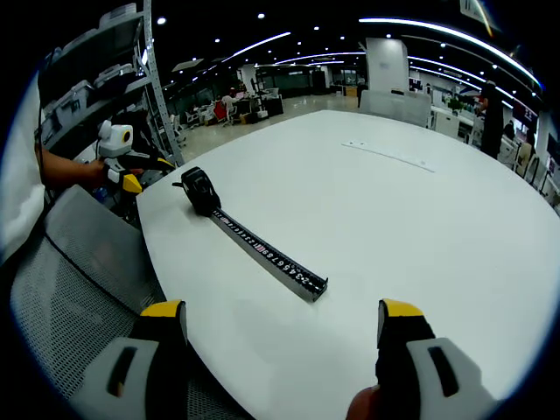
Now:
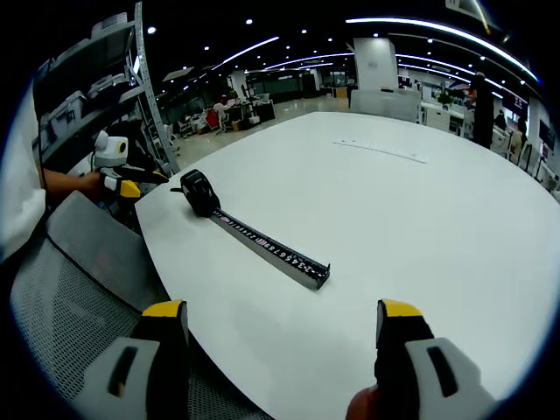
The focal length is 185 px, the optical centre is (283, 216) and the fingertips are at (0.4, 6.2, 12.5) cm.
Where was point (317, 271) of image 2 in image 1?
[314, 284]
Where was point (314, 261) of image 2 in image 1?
[312, 273]
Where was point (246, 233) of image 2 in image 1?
[245, 237]
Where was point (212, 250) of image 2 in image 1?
[211, 251]
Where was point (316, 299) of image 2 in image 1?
[313, 311]
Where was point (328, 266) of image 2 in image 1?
[326, 280]
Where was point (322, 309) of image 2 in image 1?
[317, 321]
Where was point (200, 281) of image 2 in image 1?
[197, 283]
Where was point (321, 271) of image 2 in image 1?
[319, 283]
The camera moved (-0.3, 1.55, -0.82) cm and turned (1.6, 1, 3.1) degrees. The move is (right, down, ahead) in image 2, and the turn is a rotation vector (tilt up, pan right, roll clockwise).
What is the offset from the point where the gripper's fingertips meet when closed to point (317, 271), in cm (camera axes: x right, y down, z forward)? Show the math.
In image 1: (314, 284)
Lens distortion: too large to triangulate
Depth: about 19.7 cm
Right of the camera: about 3.8 cm
Down from the camera: about 6.1 cm
From the fingertips = (right, down, depth) - fingertips = (3.8, 6.1, 19.7) - (0.4, 6.2, 12.5) = (3.4, -0.1, 7.2) cm
If I closed now, would that point be between the fingertips? no
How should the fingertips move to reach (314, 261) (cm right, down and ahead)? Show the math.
In image 1: (312, 273)
Lens distortion: small
Without the rotation = (312, 273) rotated by (-1.6, -1, -3.1) degrees = (312, 277)
Parallax in y = 277 - 261 = 16 px
Pixels from centre = 277 - 216 = 61 px
Depth = (focal length * move down - pixels from centre * move ahead) / parallax = (185 * 1.55 - 61 * (-0.82)) / 16 = (286.75 - (-50.02)) / 16 = 336.77 / 16 = 21.0 cm
Right of the camera: about 3.7 cm
Down from the camera: about 5.3 cm
From the fingertips = (right, down, depth) - fingertips = (3.7, 5.3, 21.0) - (0.4, 6.2, 12.5) = (3.3, -0.9, 8.5) cm
If I closed now, would that point be between the fingertips? no
